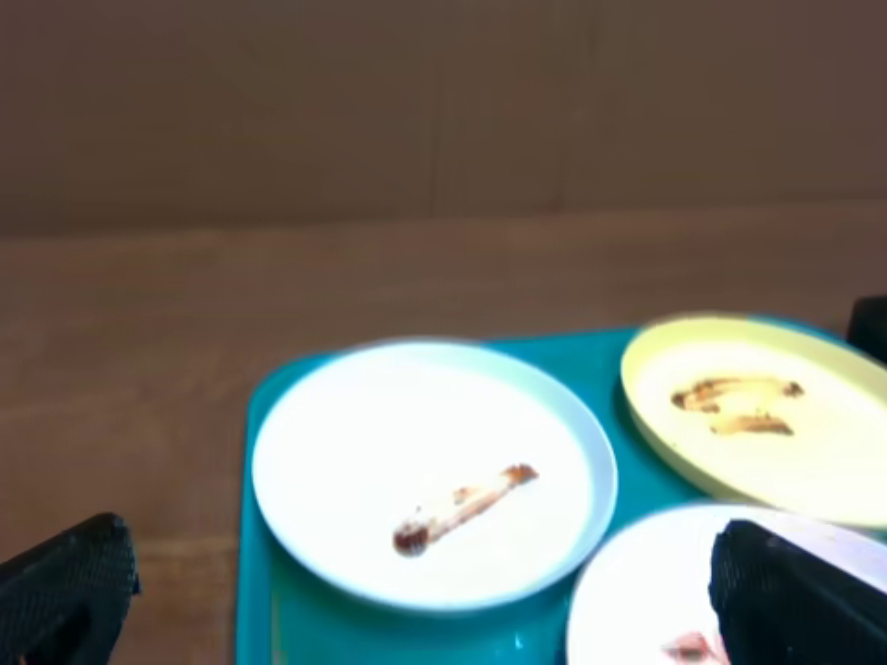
Along the approach direction, how far is the white plate seen at (414, 416) past the fingertips? Round it. -> 23 cm more.
Distance and direction, both horizontal and vertical, from the gripper's aim to the wet tray seen at (303, 627)? Round it. -> Correction is 5 cm left and 15 cm down.
